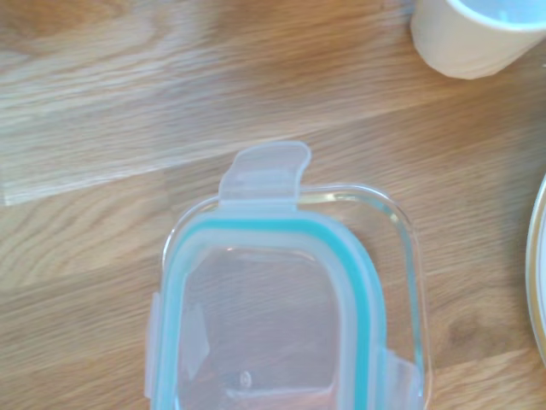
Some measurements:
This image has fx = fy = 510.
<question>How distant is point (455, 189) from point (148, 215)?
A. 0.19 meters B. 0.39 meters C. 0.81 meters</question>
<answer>A</answer>
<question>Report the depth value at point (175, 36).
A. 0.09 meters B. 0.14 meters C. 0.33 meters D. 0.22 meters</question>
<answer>C</answer>
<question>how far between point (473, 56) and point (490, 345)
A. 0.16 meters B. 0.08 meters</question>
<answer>A</answer>
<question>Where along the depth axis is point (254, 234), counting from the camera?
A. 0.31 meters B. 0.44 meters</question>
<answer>A</answer>
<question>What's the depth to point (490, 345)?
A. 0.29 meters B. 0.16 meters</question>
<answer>A</answer>
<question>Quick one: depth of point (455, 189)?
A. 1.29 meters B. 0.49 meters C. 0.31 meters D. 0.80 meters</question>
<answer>C</answer>
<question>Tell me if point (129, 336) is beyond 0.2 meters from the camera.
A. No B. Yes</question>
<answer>B</answer>
